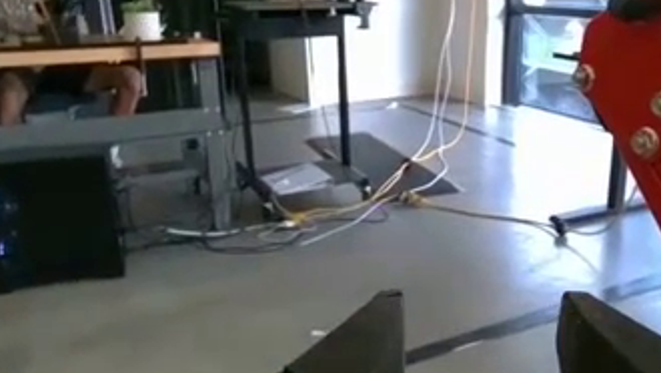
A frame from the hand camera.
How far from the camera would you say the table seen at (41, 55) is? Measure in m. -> 2.225m
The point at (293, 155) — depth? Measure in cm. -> 400.8cm
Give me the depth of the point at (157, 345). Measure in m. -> 2.243m
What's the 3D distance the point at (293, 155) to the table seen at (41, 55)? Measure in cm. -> 192.9cm
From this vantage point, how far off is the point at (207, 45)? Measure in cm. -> 239.8cm
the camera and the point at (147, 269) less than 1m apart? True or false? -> false
